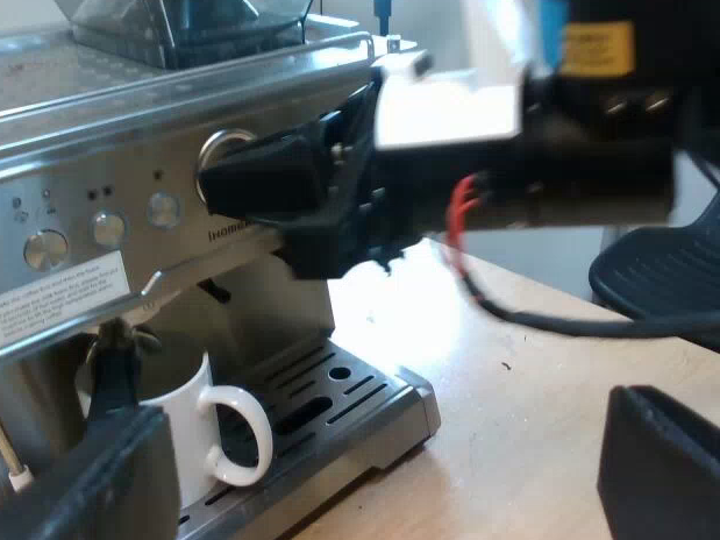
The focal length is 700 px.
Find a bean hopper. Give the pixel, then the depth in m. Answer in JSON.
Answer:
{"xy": [184, 23], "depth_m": 0.409}

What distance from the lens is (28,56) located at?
43.9 centimetres

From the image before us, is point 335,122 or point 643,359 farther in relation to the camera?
point 643,359

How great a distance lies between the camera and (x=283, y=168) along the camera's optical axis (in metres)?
0.282

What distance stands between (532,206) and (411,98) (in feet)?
0.190

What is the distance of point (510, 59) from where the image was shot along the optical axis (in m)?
0.241

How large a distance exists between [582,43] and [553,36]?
0.012m

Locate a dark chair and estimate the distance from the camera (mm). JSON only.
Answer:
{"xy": [670, 267], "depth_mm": 1169}

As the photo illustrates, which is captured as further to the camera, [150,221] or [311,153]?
[150,221]

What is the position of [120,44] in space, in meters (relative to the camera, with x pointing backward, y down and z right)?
(-0.433, -0.135, -0.144)

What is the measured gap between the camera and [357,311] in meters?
0.778

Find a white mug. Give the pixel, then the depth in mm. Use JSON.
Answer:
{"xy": [201, 431], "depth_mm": 449}

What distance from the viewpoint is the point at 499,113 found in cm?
24.1

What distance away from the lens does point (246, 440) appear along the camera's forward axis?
519mm

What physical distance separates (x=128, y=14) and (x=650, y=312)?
2.881 feet

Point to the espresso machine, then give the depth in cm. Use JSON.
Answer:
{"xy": [90, 133], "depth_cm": 32.0}

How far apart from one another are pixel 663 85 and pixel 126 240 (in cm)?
24.8

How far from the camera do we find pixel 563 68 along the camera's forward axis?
8.98 inches

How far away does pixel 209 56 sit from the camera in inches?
16.56

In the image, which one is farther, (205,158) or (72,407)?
(72,407)

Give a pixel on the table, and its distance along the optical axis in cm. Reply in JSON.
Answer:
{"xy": [519, 400], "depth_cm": 63.9}

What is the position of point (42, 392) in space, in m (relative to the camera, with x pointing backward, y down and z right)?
(-0.452, 0.078, -0.202)
